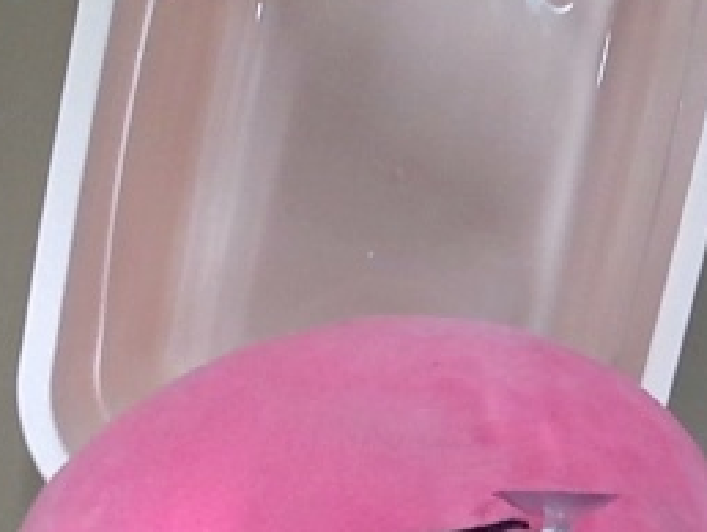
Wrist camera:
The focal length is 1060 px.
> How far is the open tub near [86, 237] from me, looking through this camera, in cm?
41.5 cm from the camera.
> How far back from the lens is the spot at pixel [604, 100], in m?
Approximately 0.511 m.
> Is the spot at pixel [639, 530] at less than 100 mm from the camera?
nope
